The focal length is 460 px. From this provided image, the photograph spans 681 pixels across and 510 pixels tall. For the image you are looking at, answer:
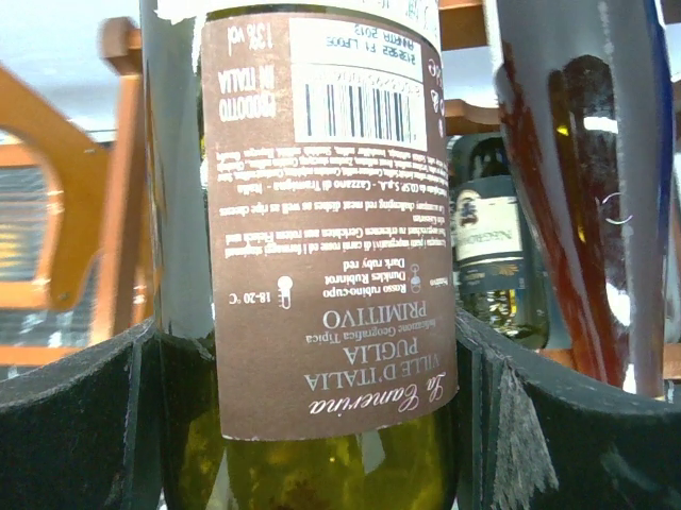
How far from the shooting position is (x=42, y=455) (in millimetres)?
73

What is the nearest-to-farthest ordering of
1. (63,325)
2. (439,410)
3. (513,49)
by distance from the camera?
1. (439,410)
2. (513,49)
3. (63,325)

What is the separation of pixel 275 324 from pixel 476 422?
58 mm

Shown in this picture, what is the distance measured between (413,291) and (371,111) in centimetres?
3.6

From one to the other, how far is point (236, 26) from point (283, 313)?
2.11 inches

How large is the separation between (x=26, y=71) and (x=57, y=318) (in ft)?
0.910

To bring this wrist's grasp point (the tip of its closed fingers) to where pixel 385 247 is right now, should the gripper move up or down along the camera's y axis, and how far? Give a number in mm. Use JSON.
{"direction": "up", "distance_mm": 21}

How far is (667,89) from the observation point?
0.638 ft

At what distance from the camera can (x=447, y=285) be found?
4.10 inches

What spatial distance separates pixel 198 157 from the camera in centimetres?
8.8

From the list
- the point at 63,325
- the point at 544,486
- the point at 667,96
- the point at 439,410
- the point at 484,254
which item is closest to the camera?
the point at 544,486

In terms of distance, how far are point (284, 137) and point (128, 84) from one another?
25.9 cm

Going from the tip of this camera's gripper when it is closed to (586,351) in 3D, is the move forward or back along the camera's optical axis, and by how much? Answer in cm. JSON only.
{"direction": "forward", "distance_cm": 5.1}

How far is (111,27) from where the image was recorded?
279mm

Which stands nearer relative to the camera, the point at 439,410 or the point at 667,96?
the point at 439,410

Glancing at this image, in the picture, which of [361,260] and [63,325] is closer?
[361,260]

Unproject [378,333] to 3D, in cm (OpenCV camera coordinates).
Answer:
(0.7, 1.5, 8.8)

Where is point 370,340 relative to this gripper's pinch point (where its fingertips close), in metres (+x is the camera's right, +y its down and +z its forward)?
(0.013, -0.003, -0.062)

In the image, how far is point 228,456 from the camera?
85 millimetres

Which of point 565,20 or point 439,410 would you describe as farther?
point 565,20

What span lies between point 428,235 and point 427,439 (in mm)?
42

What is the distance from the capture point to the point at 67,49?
0.476m

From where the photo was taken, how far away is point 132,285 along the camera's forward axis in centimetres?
26.7

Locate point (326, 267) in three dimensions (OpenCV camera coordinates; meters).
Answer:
(-0.003, 0.002, 0.084)

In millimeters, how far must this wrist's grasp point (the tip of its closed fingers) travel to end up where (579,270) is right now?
124

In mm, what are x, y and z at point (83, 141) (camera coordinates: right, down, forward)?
(-215, -95, 384)

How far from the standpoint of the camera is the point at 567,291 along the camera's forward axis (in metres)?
0.206
